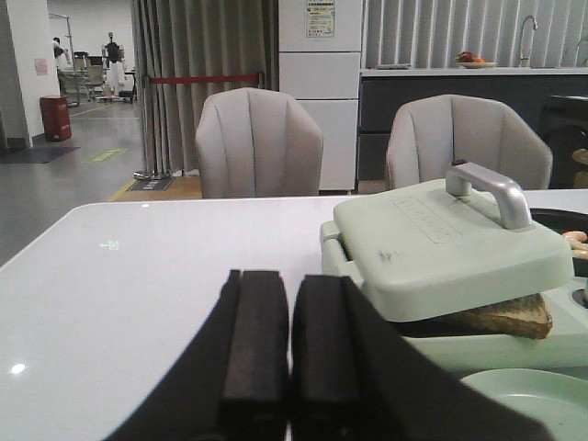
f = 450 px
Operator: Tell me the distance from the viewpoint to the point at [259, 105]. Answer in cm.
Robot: 175.8
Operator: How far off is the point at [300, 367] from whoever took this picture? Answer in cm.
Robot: 8.4
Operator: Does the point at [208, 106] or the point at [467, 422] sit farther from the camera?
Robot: point at [208, 106]
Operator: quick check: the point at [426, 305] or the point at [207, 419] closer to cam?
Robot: point at [207, 419]
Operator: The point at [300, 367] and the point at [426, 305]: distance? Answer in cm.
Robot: 29.2
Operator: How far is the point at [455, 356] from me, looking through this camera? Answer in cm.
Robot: 36.5
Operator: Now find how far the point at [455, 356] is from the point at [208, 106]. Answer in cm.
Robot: 147.3
